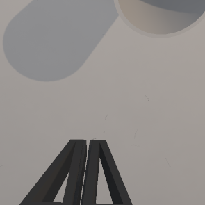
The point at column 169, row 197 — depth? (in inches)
roughly 22.6 inches
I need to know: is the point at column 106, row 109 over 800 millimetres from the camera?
no
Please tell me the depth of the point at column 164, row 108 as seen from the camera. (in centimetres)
roughly 48.9 centimetres
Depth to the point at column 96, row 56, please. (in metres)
roughly 0.440 metres
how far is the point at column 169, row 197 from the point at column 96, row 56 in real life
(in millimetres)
roughly 237 millimetres
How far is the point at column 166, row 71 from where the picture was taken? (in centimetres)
roughly 46.1 centimetres
